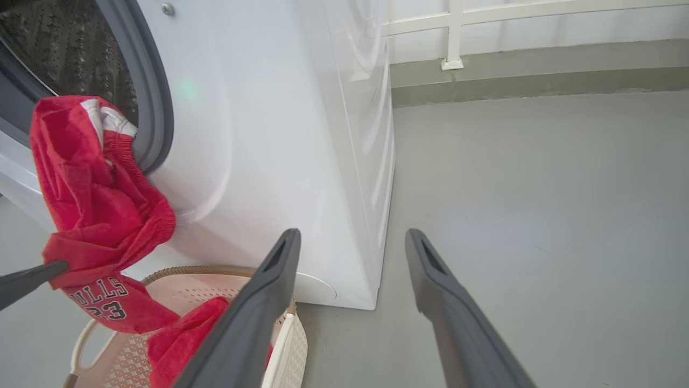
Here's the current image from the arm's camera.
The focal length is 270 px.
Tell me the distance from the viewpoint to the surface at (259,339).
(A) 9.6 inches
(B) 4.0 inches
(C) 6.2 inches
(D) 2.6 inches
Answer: D
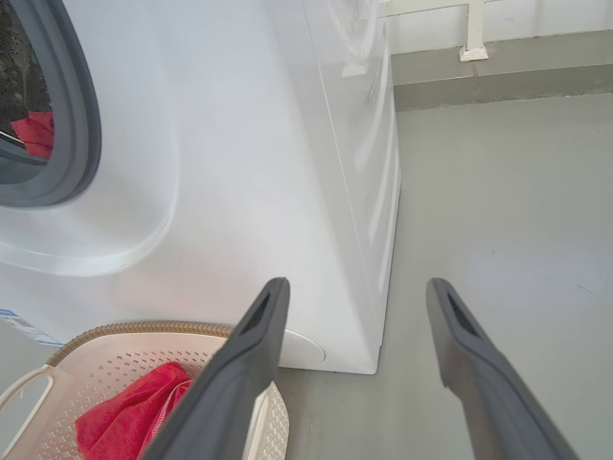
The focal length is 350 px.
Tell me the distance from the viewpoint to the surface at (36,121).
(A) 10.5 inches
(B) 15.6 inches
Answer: B
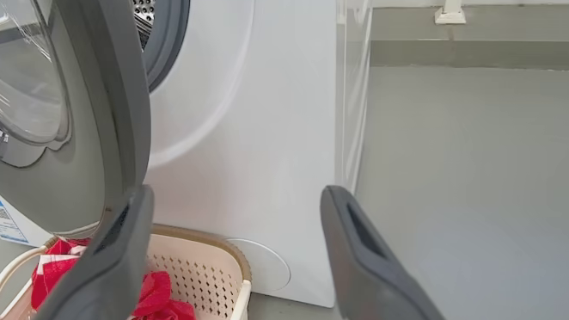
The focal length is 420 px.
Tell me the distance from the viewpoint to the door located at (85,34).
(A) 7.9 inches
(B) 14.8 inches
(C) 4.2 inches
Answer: A
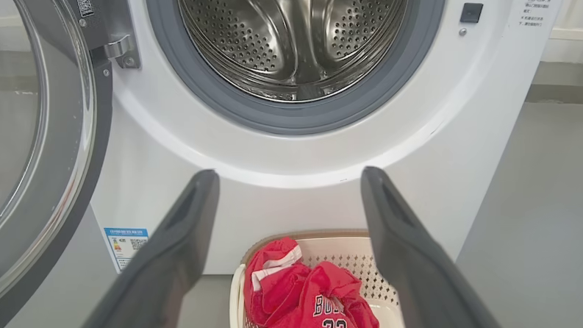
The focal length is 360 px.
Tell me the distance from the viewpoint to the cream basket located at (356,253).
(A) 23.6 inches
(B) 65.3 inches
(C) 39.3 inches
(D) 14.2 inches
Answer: A
